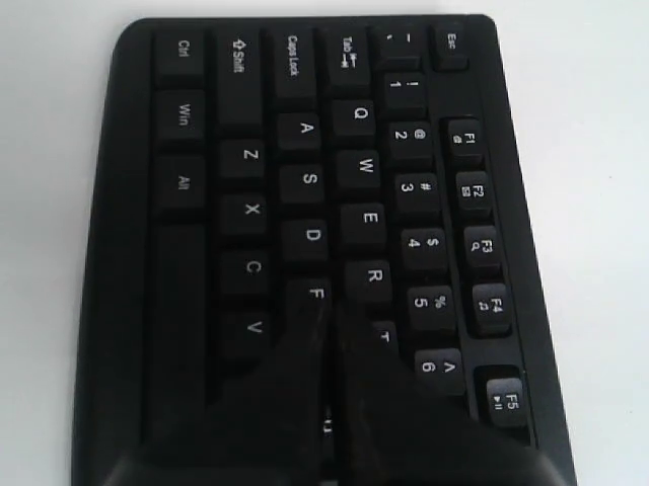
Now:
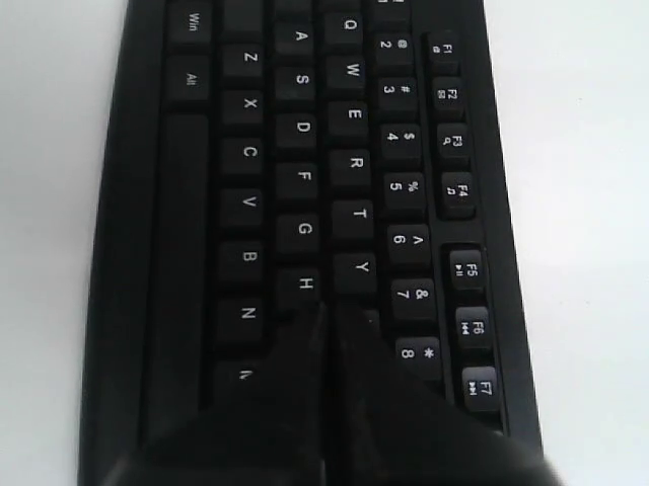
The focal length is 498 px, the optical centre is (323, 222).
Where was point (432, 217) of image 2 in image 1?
[461, 337]
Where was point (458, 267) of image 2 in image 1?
[494, 400]
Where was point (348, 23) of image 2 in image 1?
[358, 112]
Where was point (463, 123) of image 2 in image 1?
[490, 223]
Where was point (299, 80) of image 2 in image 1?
[306, 180]
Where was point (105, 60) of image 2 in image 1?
[84, 152]
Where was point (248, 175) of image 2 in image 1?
[252, 296]
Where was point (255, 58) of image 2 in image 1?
[255, 156]
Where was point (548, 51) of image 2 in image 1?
[571, 124]
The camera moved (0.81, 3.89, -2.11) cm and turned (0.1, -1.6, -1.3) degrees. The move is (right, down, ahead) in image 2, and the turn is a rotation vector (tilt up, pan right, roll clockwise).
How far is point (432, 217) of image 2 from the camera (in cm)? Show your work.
In image 1: (461, 337)
Lens distortion: small
Corrected for the turn = (461, 337) rotated by (-0.1, 1.6, 1.3) degrees = (473, 342)
Shift in y = 342 - 217 = 125 px
Pixels from centre = 342 - 222 = 120 px
Depth = (focal length × move down - pixels from centre × move ahead) / shift = (498 × 3.89 - 120 × (-2.11)) / 125 = (1937.22 - (-253.2)) / 125 = 2190.42 / 125 = 17.5 cm
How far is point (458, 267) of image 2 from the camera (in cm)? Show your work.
In image 1: (494, 400)
Lens distortion: small
Corrected for the turn = (494, 400) rotated by (-0.1, 1.6, 1.3) degrees = (506, 407)
Shift in y = 407 - 267 = 140 px
Pixels from centre = 407 - 222 = 185 px
Depth = (focal length × move down - pixels from centre × move ahead) / shift = (498 × 3.89 - 185 × (-2.11)) / 140 = (1937.22 - (-390.35)) / 140 = 2327.57 / 140 = 16.6 cm
